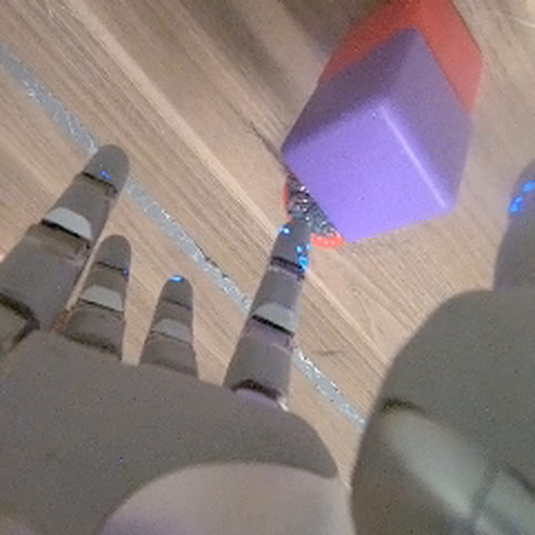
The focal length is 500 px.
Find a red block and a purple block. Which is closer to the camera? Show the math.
Red block: at (420, 7), depth ≈ 15.9 cm
Purple block: at (376, 143), depth ≈ 13.6 cm
Depths: 13.6 < 15.9
Closer: purple block
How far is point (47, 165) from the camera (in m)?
0.38
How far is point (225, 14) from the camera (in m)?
0.23
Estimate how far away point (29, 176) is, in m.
0.40
